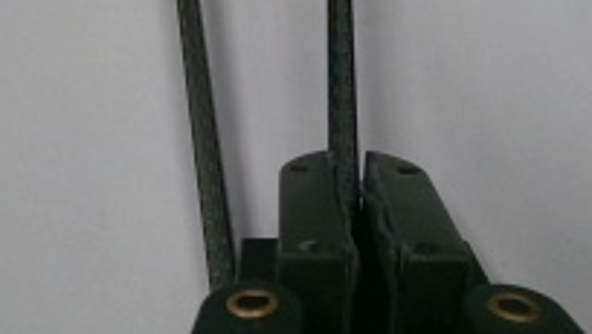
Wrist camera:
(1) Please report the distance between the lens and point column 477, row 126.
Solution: Approximately 13.4 cm.
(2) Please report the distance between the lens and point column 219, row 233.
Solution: Approximately 12.4 cm.
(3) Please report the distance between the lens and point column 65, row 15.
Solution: Approximately 15.3 cm.
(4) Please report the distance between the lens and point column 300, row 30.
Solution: Approximately 14.8 cm.
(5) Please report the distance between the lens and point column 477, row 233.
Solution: Approximately 12.4 cm.
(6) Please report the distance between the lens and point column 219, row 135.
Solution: Approximately 13.6 cm.
